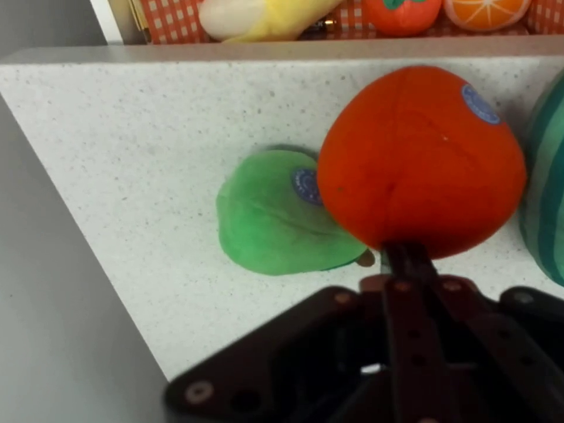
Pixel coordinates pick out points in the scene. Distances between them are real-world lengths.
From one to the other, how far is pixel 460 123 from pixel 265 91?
0.107 metres

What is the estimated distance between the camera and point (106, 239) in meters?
0.342

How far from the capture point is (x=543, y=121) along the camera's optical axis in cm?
15.8

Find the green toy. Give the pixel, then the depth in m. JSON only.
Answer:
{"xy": [278, 222], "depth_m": 0.200}

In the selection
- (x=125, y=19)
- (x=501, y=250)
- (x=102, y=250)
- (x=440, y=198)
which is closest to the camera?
(x=440, y=198)

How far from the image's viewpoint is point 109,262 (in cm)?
36.2

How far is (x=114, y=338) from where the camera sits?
0.503 metres

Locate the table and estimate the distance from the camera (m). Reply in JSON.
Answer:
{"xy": [147, 124], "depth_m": 0.256}

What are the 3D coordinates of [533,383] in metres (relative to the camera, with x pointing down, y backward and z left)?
(0.032, -0.077, -0.047)

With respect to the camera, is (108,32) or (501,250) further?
(108,32)

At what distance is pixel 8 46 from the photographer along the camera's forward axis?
361 millimetres

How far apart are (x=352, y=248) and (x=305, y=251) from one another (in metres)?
0.030

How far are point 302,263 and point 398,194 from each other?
0.077 m

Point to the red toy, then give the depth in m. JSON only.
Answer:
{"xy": [424, 158], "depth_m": 0.144}

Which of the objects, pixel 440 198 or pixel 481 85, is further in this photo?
pixel 481 85

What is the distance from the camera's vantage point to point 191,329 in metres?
0.393

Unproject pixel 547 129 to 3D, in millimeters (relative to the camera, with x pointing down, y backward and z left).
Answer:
(-31, -156, -101)

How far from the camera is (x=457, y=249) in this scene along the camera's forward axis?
0.518 feet

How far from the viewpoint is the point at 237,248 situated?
0.212 m

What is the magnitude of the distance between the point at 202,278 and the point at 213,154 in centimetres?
12.2
